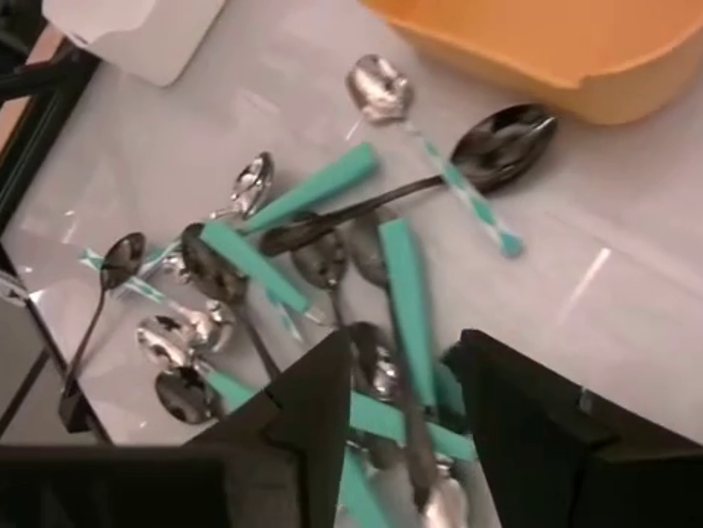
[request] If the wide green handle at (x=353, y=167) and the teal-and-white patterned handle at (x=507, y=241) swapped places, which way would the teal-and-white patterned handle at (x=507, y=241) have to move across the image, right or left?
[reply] left
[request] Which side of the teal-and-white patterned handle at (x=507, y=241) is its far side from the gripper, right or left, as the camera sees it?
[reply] right
